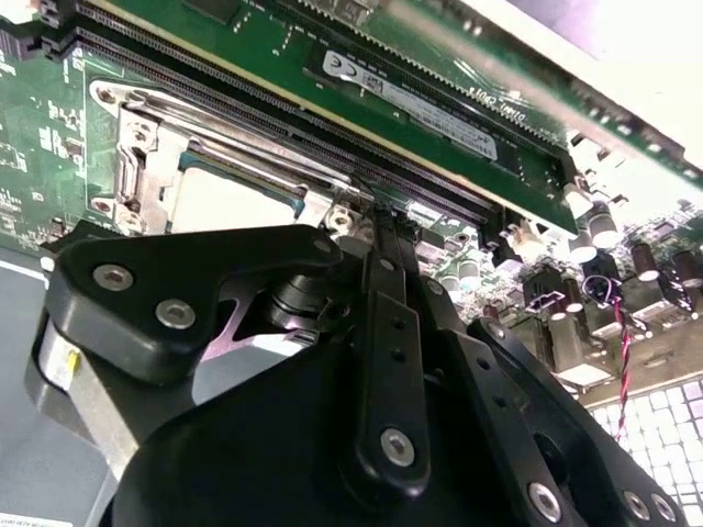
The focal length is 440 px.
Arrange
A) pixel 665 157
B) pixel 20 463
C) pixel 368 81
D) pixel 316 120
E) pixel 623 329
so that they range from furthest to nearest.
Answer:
pixel 20 463, pixel 623 329, pixel 316 120, pixel 368 81, pixel 665 157

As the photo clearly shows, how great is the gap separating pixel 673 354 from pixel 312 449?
156 mm

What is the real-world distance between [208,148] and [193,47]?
0.190 feet

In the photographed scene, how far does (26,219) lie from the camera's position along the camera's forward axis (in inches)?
7.27

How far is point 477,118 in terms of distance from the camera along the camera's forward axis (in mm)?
114

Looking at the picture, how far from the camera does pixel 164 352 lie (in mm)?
67

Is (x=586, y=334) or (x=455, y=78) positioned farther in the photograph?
(x=586, y=334)

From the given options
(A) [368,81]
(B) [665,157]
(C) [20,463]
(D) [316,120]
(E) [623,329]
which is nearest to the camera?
(B) [665,157]

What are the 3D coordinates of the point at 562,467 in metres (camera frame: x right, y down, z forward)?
(0.044, 0.043, 0.089)

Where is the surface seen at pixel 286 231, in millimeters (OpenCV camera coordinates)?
(-16, -8, 111)

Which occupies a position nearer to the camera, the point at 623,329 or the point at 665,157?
the point at 665,157

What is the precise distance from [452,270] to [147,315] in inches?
5.15

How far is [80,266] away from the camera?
7.1cm

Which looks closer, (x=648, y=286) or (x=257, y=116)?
(x=257, y=116)

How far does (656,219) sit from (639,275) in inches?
0.78

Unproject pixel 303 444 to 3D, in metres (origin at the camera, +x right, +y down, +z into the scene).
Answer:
(-0.007, 0.027, 0.064)

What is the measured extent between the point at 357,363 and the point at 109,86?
0.364 ft

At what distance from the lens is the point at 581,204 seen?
116 millimetres

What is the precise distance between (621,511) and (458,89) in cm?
9.9

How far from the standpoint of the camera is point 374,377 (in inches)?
2.87

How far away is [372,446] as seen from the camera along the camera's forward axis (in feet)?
0.198

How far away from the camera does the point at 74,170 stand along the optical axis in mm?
158

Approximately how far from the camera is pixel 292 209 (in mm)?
150
